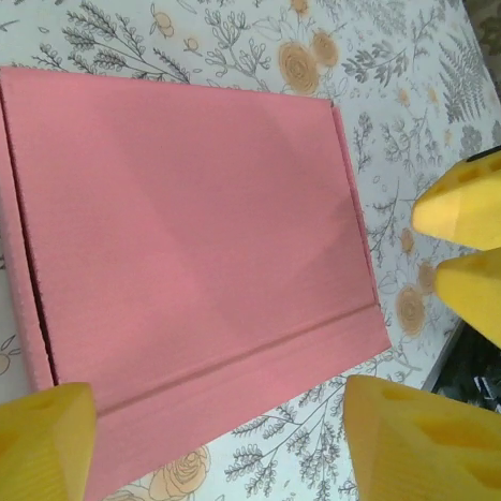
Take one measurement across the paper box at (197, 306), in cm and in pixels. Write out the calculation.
Physical span ~ 15.5 cm
Edges: (149, 82), (224, 431)
Apparent span = sqrt((224 - 149)**2 + (431 - 82)**2) = 357 px
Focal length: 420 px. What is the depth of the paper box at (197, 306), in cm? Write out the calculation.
Distance from the camera = focal length * physical span / apparent span = 420 * 15.5 / 357 = 18.2 cm
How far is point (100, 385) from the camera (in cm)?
15.1
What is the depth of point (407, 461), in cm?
6.4
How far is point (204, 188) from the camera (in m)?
0.193
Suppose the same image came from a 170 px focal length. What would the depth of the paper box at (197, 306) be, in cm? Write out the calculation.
Distance from the camera = focal length * physical span / apparent span = 170 * 15.5 / 357 = 7.4 cm
